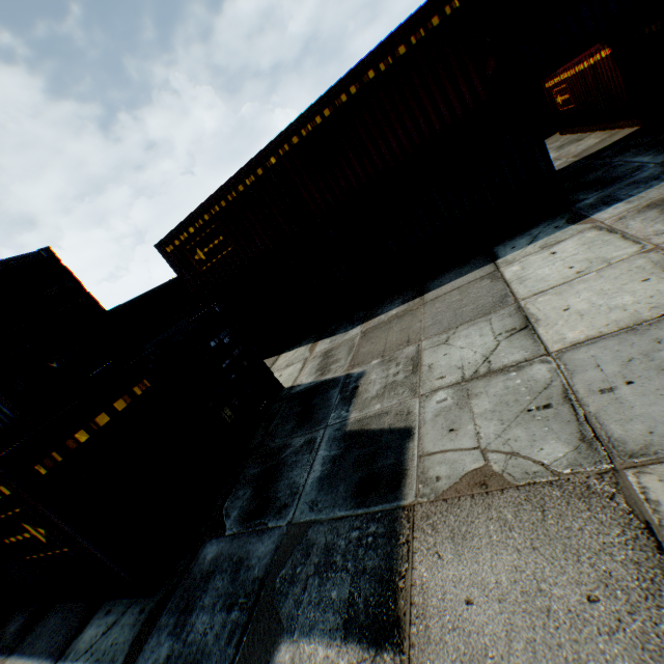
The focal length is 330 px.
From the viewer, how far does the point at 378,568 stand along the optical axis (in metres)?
3.46

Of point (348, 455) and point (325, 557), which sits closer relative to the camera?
point (325, 557)

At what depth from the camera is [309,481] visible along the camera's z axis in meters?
5.30

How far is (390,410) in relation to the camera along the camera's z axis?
5680 millimetres

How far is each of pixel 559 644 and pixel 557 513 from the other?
970 millimetres

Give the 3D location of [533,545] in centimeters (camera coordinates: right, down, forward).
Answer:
(173, 183, 285)

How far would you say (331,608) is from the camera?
3.39m

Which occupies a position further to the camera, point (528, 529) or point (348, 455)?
point (348, 455)

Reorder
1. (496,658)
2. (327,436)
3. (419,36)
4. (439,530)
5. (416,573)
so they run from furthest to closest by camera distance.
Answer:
(419,36) > (327,436) > (439,530) > (416,573) > (496,658)

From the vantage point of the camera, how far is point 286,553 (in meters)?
4.33

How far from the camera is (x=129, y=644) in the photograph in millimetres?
4559

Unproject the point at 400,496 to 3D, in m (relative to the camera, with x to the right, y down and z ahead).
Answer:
(0.84, 2.01, 4.06)

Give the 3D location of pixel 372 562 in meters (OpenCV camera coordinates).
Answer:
(0.44, 2.46, 3.54)

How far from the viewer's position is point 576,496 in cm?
298

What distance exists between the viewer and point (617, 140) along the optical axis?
11266 mm

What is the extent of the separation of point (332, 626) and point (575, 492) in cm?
262

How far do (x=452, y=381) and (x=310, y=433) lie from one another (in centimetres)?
291

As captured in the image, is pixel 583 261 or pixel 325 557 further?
pixel 583 261

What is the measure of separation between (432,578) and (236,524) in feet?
11.7

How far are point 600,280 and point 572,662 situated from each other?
5.21m

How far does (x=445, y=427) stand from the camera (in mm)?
4598

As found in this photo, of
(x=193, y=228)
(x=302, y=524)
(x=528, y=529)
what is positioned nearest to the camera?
(x=528, y=529)

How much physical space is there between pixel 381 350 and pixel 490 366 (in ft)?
10.1
